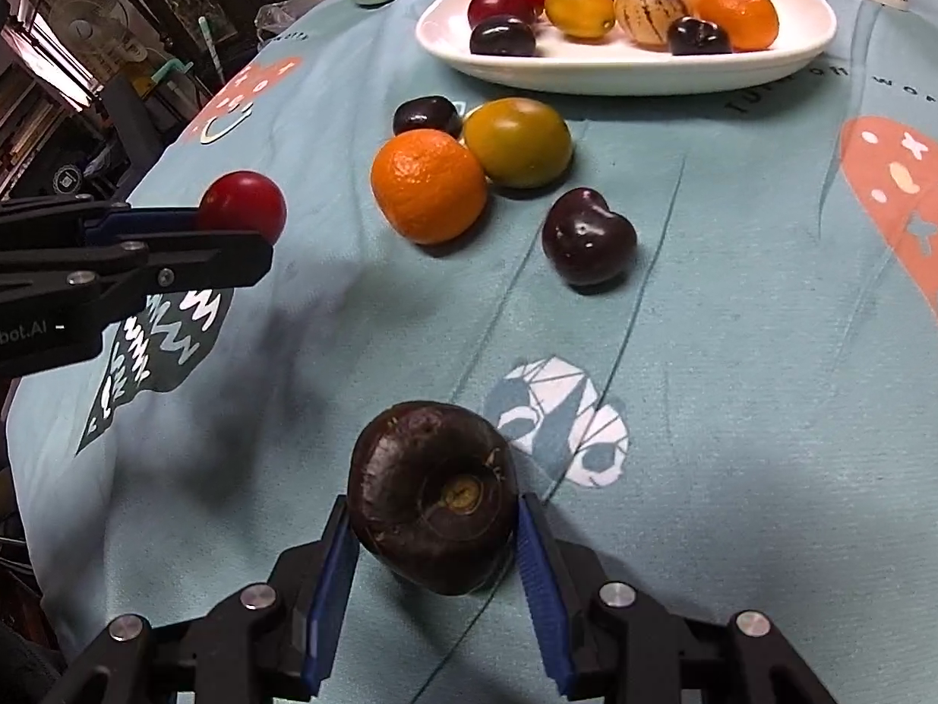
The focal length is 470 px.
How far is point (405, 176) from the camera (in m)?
0.154
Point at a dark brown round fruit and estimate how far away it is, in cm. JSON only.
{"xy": [433, 498], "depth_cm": 10.6}
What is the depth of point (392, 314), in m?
0.175
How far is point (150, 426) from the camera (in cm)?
20.7
